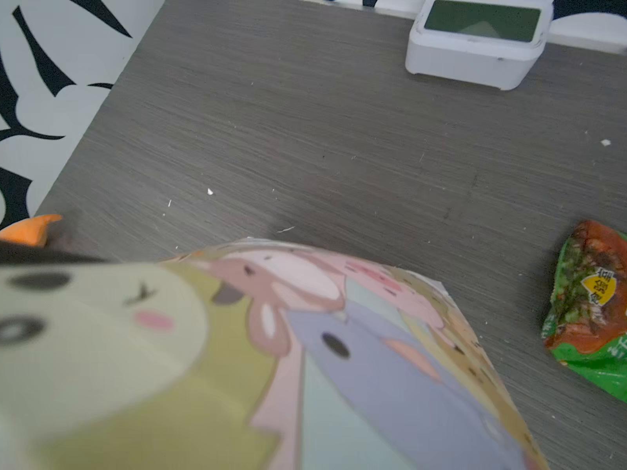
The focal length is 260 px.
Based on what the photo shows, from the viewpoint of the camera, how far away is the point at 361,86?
36.7 centimetres

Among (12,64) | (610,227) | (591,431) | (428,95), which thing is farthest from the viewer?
(12,64)

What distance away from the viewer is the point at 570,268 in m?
0.25

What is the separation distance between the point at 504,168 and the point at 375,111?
16.4 centimetres

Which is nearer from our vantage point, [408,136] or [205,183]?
[408,136]

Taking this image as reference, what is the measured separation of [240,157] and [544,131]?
370 millimetres

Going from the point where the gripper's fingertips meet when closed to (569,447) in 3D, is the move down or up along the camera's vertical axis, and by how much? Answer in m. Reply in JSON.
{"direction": "down", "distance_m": 0.121}

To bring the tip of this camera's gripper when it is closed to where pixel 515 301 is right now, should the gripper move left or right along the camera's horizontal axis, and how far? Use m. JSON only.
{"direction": "right", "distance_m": 0.205}

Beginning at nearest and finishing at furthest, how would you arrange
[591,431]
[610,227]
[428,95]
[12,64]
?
1. [591,431]
2. [610,227]
3. [428,95]
4. [12,64]

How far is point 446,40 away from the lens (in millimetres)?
305

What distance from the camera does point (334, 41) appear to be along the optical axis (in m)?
0.40

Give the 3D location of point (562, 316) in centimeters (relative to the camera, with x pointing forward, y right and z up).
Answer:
(23.7, 21.4, -6.6)

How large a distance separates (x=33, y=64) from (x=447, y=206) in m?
0.67

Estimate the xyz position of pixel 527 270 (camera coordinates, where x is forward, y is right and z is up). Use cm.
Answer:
(27.7, 21.5, -3.4)

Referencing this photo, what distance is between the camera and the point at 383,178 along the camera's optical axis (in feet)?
1.08

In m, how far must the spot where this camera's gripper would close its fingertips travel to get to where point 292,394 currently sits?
0.05

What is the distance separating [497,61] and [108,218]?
0.55 m

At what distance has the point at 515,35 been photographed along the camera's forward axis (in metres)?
0.29

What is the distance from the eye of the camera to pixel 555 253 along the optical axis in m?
0.28

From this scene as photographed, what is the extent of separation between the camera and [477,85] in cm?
33.5

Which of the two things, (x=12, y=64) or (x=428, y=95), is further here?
(x=12, y=64)

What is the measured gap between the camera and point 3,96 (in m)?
0.40

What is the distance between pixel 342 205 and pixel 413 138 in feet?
0.39

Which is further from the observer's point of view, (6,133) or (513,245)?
(6,133)

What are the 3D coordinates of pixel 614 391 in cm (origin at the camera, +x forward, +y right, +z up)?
(22.7, 24.5, -12.0)

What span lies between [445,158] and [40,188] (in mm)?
695

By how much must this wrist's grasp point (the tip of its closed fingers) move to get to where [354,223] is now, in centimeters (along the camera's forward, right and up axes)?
(22.8, 5.3, 6.4)
